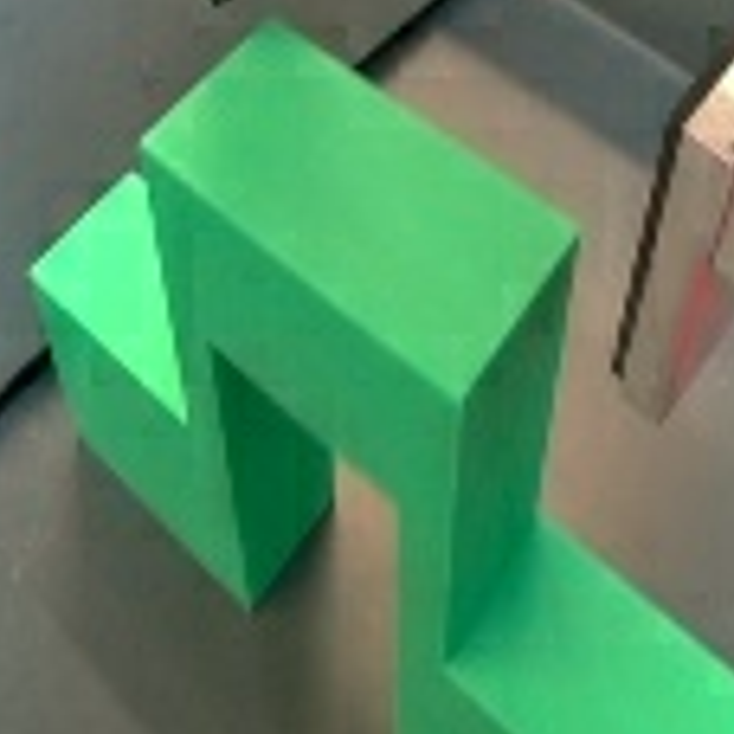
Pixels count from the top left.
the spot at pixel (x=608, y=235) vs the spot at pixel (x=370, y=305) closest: The spot at pixel (x=370, y=305)
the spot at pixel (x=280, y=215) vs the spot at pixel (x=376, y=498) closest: The spot at pixel (x=280, y=215)
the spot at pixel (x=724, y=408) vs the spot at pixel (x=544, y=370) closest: The spot at pixel (x=544, y=370)
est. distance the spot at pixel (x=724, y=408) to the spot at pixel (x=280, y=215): 0.15 meters
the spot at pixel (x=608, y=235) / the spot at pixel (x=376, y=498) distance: 0.09 meters
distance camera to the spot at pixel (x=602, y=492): 0.24 meters
